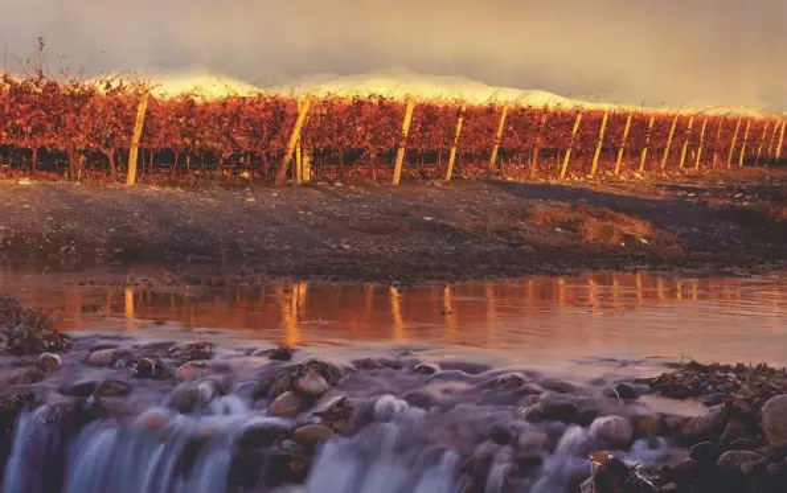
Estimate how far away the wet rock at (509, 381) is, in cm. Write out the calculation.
Edge pixels: (487, 382), (527, 382)
Actual size ≈ 32.9 cm
Size in pixels = 527 - 487 = 40 px
Focal length ≈ 1130 px
Depth = focal length · actual size / size in pixels = 1130 · 32.9 / 40 = 929.4 cm
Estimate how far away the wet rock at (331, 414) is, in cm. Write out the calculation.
Edge pixels: (311, 414), (352, 414)
Actual size ≈ 32.0 cm
Size in pixels = 352 - 311 = 41 px
Depth = focal length · actual size / size in pixels = 1130 · 32.0 / 41 = 882.0 cm
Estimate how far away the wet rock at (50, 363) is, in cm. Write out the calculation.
Edge pixels: (36, 362), (62, 362)
Actual size ≈ 23.7 cm
Size in pixels = 62 - 36 = 26 px
Depth = focal length · actual size / size in pixels = 1130 · 23.7 / 26 = 1030.0 cm
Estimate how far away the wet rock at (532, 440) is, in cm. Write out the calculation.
Edge pixels: (517, 439), (547, 439)
Actual size ≈ 21.7 cm
Size in pixels = 547 - 517 = 30 px
Depth = focal length · actual size / size in pixels = 1130 · 21.7 / 30 = 817.4 cm
